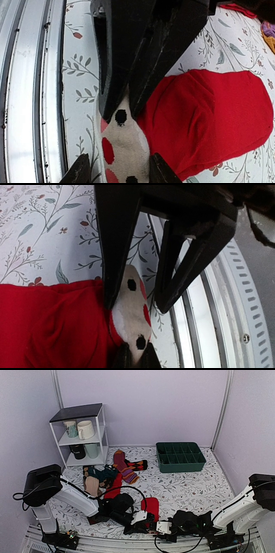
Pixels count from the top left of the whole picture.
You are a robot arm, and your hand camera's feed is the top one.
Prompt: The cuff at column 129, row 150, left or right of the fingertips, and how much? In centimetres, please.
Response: right by 0.5

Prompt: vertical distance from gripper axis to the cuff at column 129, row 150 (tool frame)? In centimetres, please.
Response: up by 1.4

